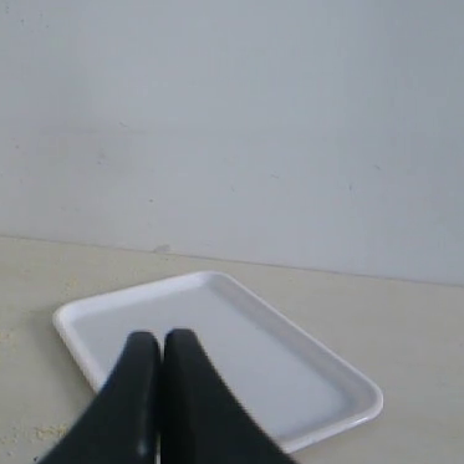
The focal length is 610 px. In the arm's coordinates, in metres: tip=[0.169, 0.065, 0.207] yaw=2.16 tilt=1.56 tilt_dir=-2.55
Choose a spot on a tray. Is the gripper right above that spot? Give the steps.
Tray: at (268, 353)
Going straight down, the gripper lands: below the picture
Error right in the picture ≈ 0.084 m
Error up in the picture ≈ 0.351 m
Picture right, in the arm's axes = (cos(yaw), sin(yaw)) = (cos(2.16), sin(2.16)) = (-0.556, 0.831)
Picture up, in the arm's axes = (-sin(yaw), cos(yaw)) = (-0.831, -0.556)
Move = error right × picture right + error up × picture up = 0.084 × (-0.556, 0.831) + 0.351 × (-0.831, -0.556) = (-0.338, -0.125) m
Goal = tip + move = (0.169, 0.065) + (-0.338, -0.125) = (-0.169, -0.060) m
Length of the move = √((-0.338)² + (-0.125)²) = 0.360 m
Lined up (within 0.02 m)? 0.360 ≥ 0.02, so no
